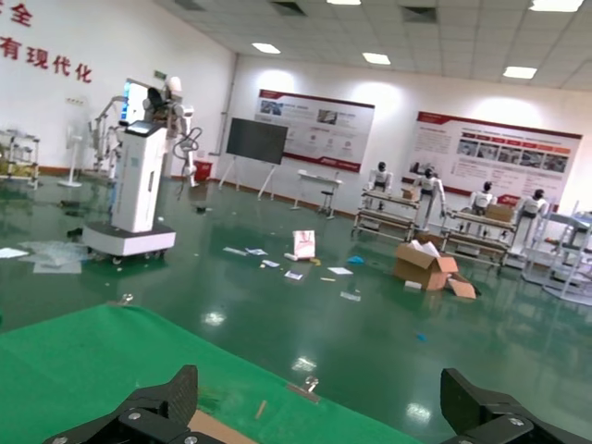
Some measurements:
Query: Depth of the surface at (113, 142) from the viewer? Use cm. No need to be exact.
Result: The depth is 649 centimetres.
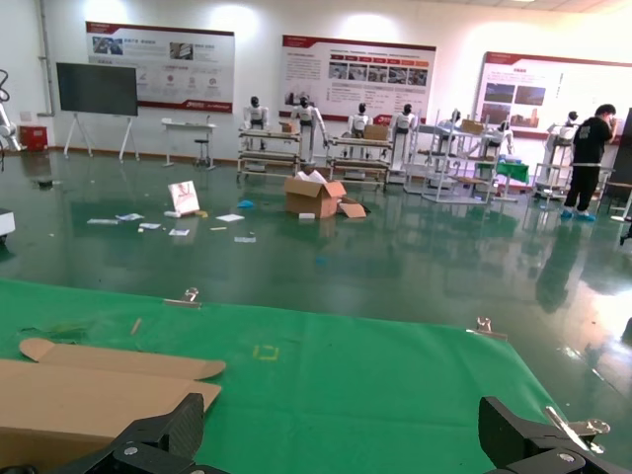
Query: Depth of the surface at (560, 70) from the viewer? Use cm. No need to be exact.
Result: The depth is 688 centimetres.
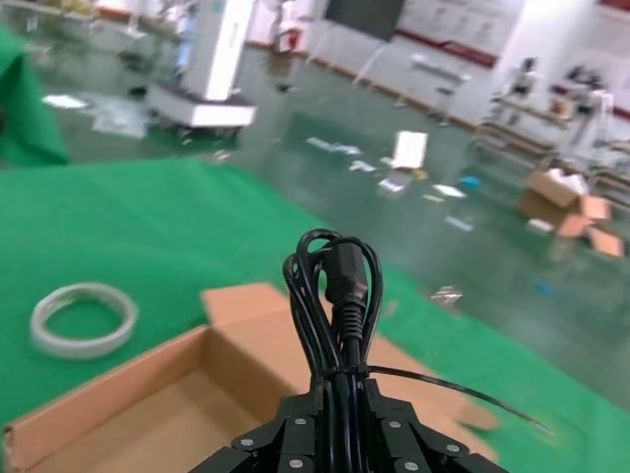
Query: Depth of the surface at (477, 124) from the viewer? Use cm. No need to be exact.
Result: The depth is 673 centimetres.
